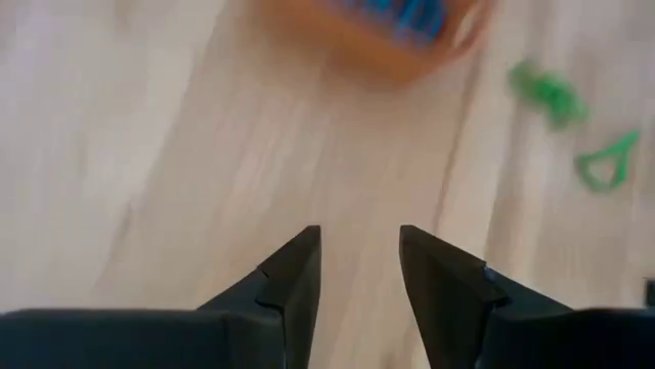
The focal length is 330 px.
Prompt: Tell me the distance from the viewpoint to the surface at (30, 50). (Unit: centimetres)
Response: 18.8 cm

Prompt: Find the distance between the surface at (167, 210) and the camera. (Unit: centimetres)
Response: 19.6 cm

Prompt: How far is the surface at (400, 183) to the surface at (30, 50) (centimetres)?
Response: 24.0 cm

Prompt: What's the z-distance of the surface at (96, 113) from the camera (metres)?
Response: 0.193 m

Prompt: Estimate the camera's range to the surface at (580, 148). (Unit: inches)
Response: 11.3 in

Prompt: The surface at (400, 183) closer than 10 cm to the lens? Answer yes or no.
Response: no

